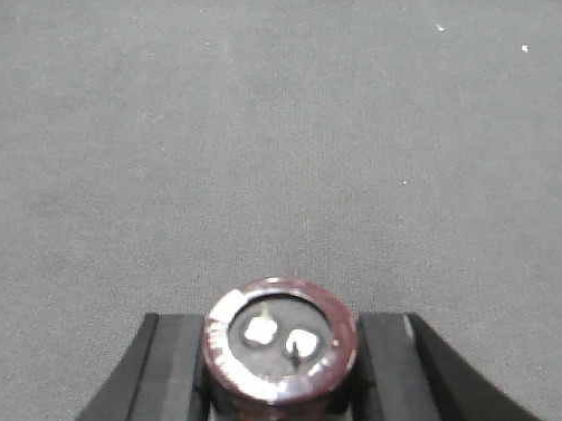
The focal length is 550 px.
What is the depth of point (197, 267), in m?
0.47
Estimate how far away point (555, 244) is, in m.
0.48
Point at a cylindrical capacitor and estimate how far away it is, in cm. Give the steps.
Location: (278, 344)
Endpoints: (212, 384), (345, 384)
Size in the image = 345 − 212 = 133 px
True size ≈ 2.3 cm
Depth = focal length × true size ÷ size in the image = 550 × 2.3 ÷ 133 = 9.5 cm
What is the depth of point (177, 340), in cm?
10.1
